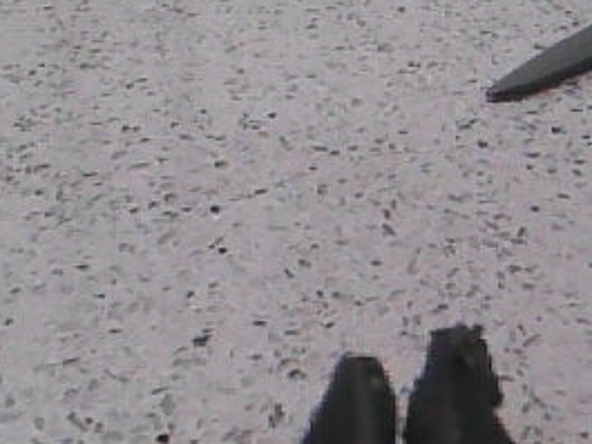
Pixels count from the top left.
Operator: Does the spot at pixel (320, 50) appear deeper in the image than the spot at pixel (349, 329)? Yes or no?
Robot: Yes.
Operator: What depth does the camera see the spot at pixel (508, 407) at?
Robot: Close to 172 mm.
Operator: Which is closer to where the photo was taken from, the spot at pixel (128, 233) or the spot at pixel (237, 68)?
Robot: Going with the spot at pixel (128, 233).
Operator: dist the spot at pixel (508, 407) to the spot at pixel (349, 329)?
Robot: Somewhere around 30 mm.
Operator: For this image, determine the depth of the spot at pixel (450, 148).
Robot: About 224 mm from the camera.
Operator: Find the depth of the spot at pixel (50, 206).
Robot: I'd estimate 210 mm.
